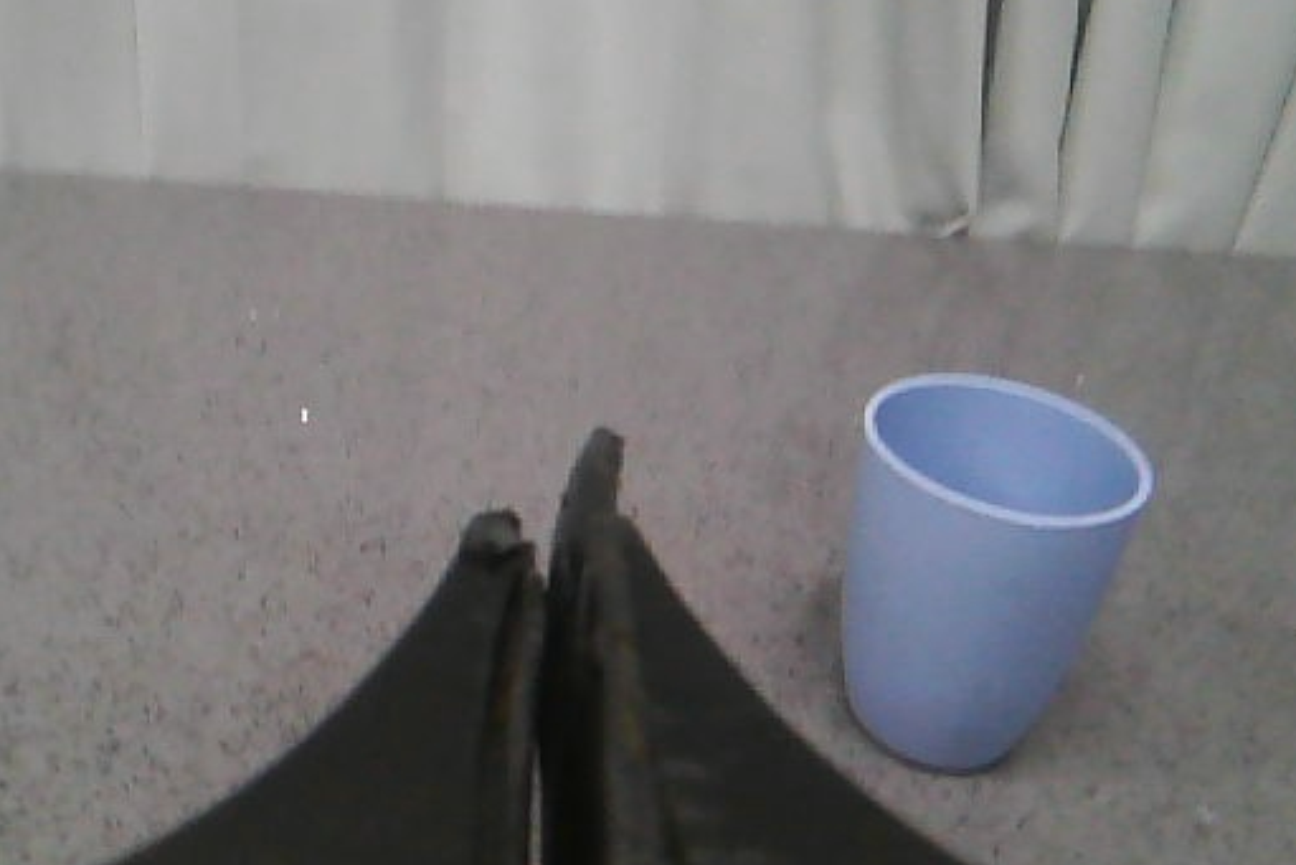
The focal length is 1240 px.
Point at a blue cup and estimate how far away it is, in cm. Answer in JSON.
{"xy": [977, 630], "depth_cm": 34.8}
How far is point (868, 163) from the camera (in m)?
0.80
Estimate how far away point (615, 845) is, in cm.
7.3
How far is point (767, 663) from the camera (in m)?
0.42
